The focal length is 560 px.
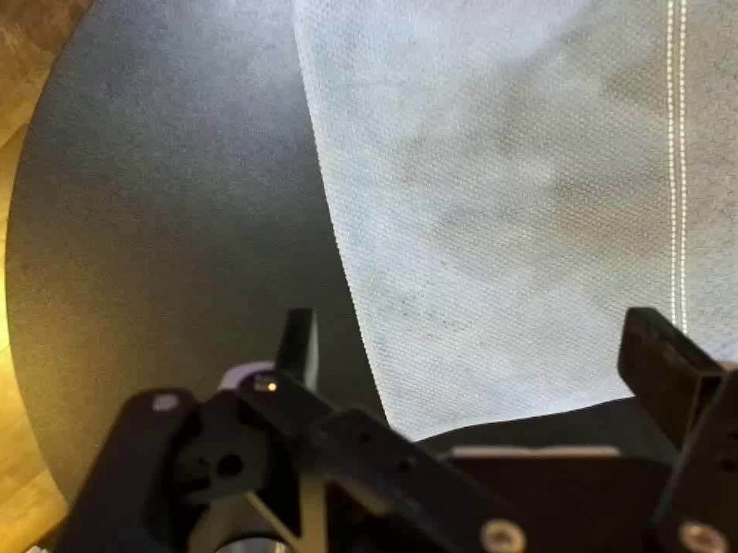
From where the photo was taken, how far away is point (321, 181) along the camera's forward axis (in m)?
0.47

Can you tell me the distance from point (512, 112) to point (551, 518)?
39.6cm

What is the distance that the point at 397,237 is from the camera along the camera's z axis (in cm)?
48.1

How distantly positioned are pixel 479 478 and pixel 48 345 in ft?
1.81

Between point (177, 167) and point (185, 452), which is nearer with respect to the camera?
point (185, 452)

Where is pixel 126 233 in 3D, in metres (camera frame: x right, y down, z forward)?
(-0.211, -0.037, 0.490)

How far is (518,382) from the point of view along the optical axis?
53.5 cm

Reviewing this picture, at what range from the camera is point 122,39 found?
42.8 centimetres

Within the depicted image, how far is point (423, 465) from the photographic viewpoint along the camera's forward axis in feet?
0.28

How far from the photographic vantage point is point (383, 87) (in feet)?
1.41

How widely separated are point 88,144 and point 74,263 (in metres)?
0.11

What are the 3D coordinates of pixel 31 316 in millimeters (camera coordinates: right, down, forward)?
(-316, 37, 527)

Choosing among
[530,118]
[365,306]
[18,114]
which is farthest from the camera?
[18,114]

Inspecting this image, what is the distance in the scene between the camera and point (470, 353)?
1.720ft

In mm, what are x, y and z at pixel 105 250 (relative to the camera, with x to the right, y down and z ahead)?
(-232, -23, 498)

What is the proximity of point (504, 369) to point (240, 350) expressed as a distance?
0.25 meters

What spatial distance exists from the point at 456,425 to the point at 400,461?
49.5cm

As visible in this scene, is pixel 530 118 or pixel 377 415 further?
pixel 377 415

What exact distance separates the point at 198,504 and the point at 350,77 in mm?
373

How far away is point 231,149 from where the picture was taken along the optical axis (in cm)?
45.7

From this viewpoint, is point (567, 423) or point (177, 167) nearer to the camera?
point (177, 167)

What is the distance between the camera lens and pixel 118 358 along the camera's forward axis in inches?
21.36

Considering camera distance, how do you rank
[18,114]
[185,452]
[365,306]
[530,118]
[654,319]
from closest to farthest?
[185,452] → [654,319] → [530,118] → [365,306] → [18,114]
